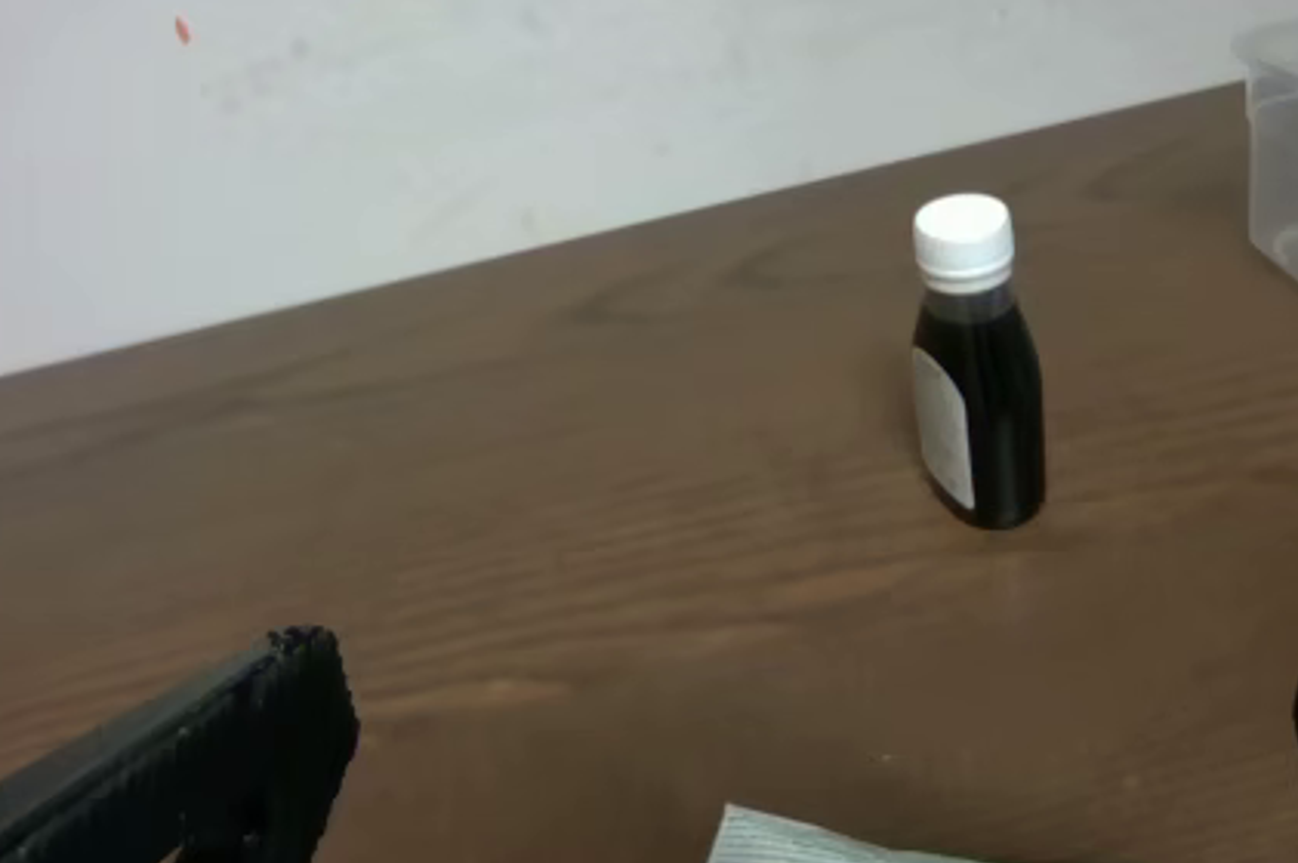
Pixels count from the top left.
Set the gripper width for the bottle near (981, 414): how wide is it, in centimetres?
The bottle near (981, 414): about 3.9 cm.
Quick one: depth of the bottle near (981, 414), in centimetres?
It's 31.9 cm away.
